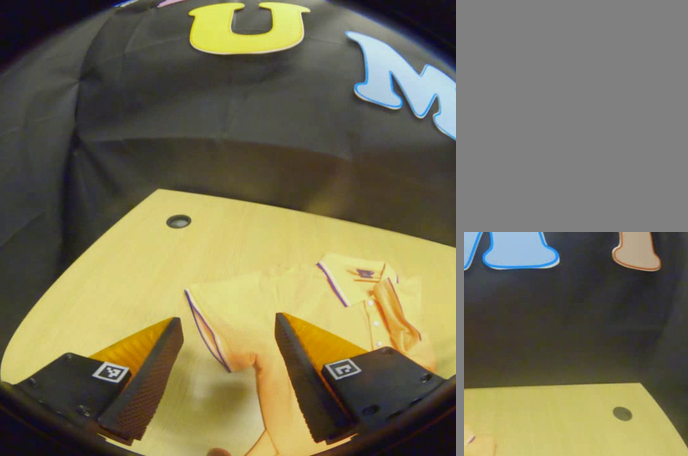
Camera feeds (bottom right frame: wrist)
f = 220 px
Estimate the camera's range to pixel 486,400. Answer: Looks like 51.3 cm.
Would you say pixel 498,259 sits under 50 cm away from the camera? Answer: yes
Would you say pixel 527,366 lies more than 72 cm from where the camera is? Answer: no
